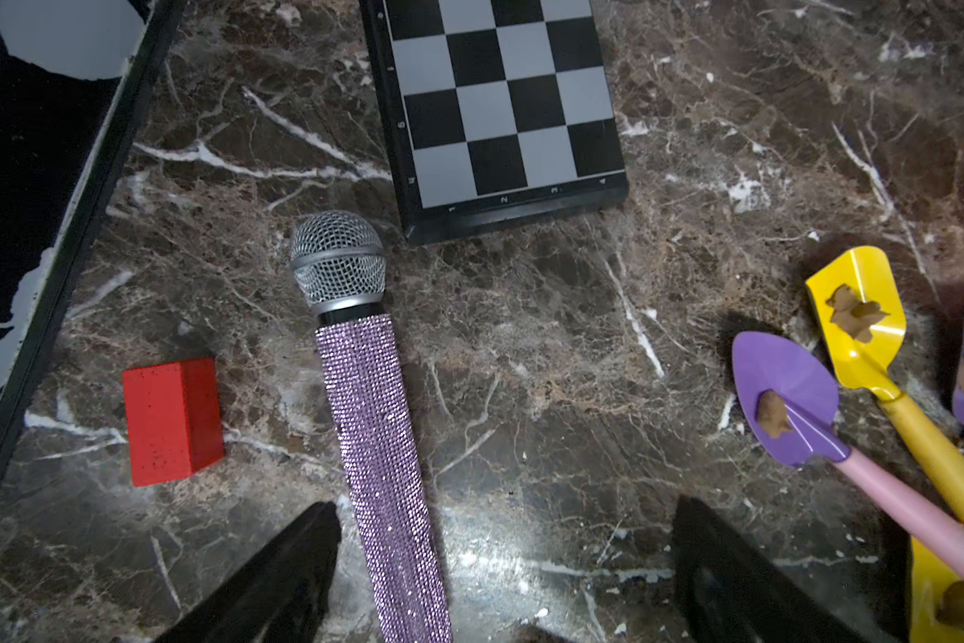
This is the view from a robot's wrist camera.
Is the small yellow shovel at (845, 307) located at the right of the gripper, in this picture?
(A) Yes (B) No
(A)
find the forward offset of the small yellow shovel at (845, 307) from the fingertips along the tool axis
(A) 0.168 m (B) 0.258 m
(A)
